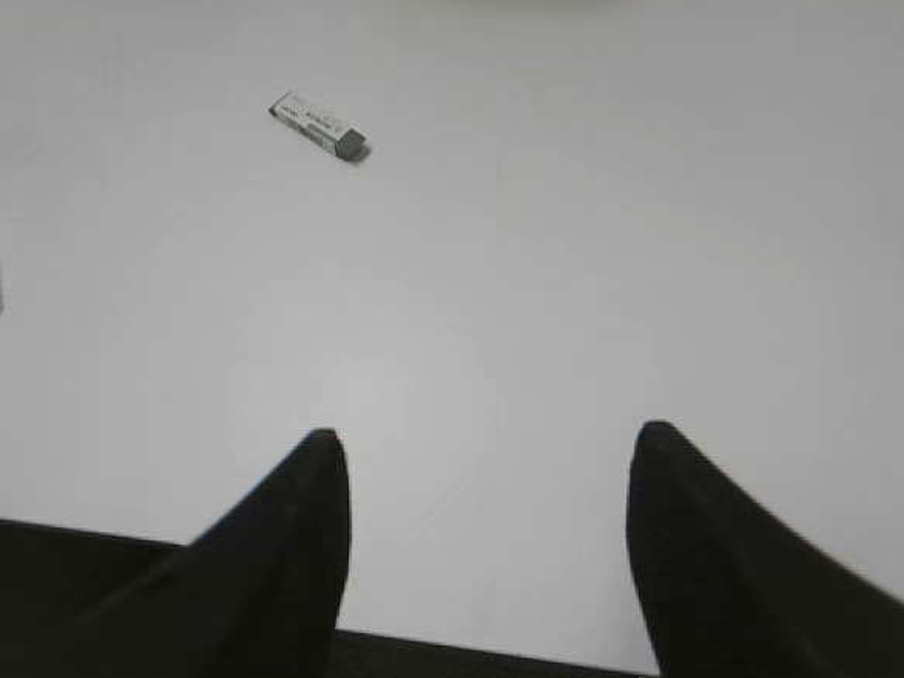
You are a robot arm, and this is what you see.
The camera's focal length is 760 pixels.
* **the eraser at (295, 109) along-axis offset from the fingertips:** 13.3 inches
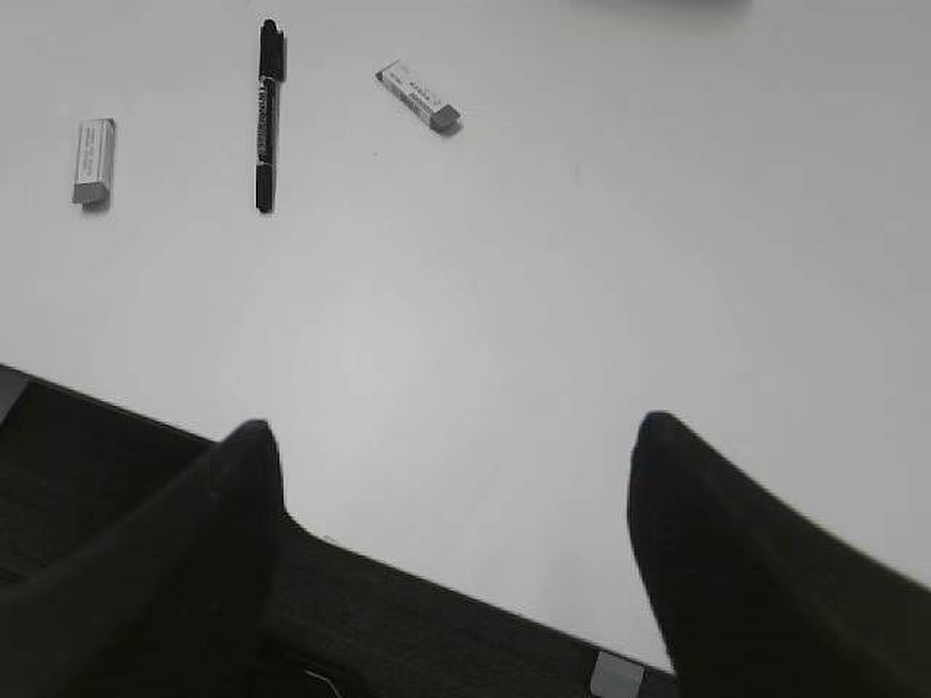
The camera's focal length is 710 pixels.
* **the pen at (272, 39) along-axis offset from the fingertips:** 14.8 inches
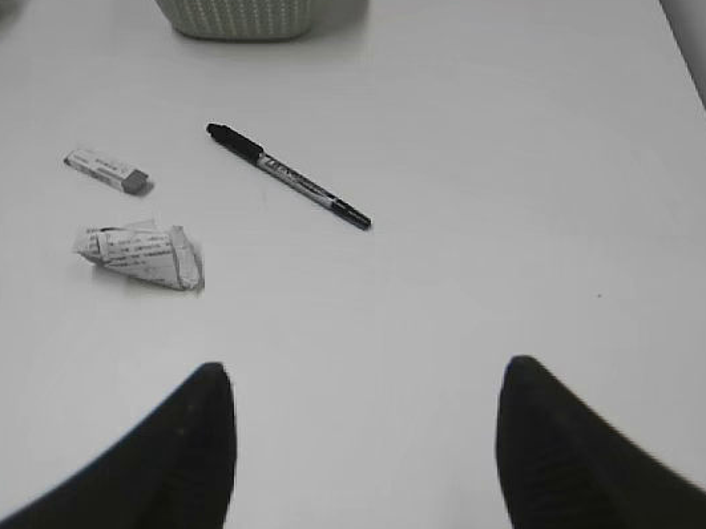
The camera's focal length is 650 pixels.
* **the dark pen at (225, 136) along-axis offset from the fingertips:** 14.0 inches
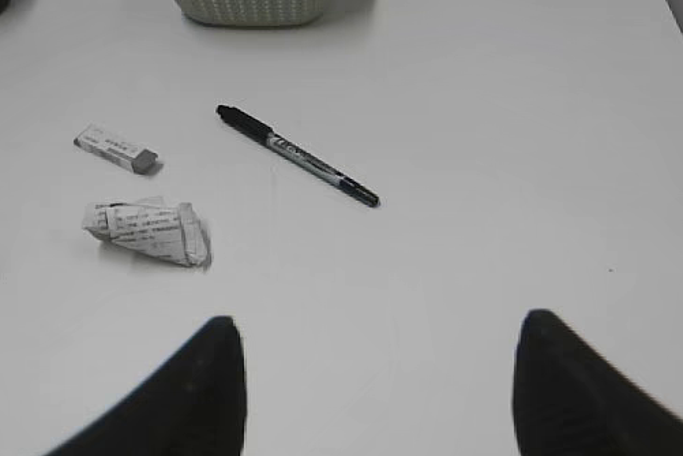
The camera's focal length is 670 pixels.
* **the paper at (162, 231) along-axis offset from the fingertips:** 10.0 inches
